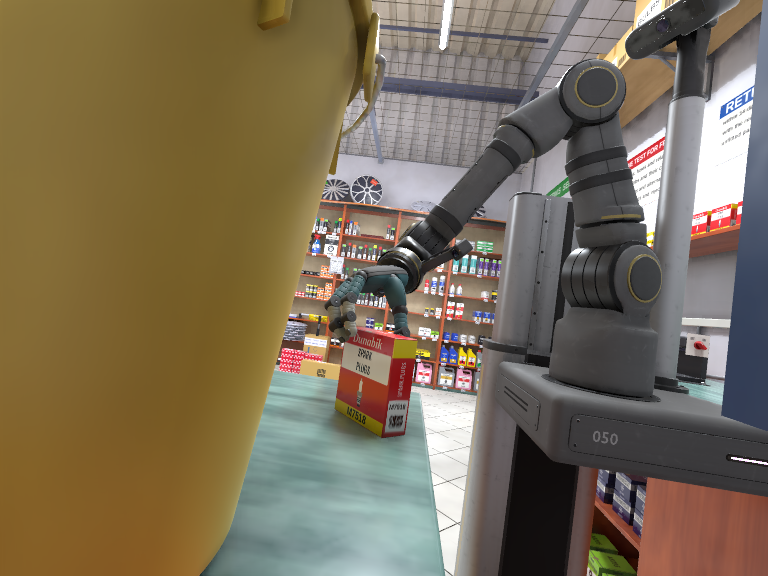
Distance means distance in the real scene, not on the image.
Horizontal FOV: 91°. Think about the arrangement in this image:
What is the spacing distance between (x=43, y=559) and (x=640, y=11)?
2695 millimetres

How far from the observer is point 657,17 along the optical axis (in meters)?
0.65

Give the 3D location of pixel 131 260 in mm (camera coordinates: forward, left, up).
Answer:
(103, 70, 8)

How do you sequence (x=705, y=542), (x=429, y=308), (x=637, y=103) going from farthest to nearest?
(x=429, y=308), (x=637, y=103), (x=705, y=542)

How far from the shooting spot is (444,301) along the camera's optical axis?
4.78m

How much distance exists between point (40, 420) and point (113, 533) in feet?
0.15

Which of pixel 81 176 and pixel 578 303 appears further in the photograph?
pixel 578 303

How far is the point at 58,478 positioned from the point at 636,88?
9.056 feet

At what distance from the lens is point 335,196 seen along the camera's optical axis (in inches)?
196.42

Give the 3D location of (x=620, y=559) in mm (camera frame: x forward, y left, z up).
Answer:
(1361, -861, -988)

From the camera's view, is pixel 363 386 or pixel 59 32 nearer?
pixel 59 32

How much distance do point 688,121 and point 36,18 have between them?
2.815ft

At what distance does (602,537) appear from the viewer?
4.892 ft

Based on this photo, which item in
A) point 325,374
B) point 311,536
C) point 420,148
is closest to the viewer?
point 311,536

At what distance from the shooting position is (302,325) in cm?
489.4

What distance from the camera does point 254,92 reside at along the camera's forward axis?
0.12 m

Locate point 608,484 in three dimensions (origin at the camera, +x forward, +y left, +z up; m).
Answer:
(1.314, -0.789, -0.691)

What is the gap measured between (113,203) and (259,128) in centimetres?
5.2

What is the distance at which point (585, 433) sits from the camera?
1.408 ft

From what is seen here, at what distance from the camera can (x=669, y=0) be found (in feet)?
5.44

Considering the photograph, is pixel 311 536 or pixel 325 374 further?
pixel 325 374

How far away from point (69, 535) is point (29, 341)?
0.06 metres

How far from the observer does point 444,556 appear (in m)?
1.53
